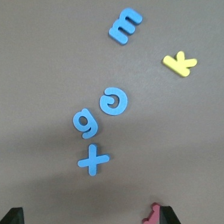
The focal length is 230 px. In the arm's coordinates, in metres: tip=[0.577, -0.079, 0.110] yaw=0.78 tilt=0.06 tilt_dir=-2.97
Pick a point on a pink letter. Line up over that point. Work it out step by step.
Pink letter: pixel (152, 216)
Spot straight below the gripper: (102, 168)
Offset right in the image ≈ 0.060 m
Offset up in the image ≈ -0.059 m
Image right, in the arm's axes = (cos(yaw), sin(yaw)) = (cos(0.78), sin(0.78)) = (0.711, 0.703)
Image up, in the arm's axes = (-sin(yaw), cos(yaw)) = (-0.703, 0.711)
Move = offset right × image right + offset up × image up = 0.060 × (0.711, 0.703) + (-0.059) × (-0.703, 0.711) = (0.084, 0.000) m
Goal = tip + move = (0.577, -0.079) + (0.084, 0.000) = (0.661, -0.079) m
Distance to move = √(0.084² + 0.000²) = 0.084 m
Already lined up (within 0.02 m)? 0.084 ≥ 0.02, so no
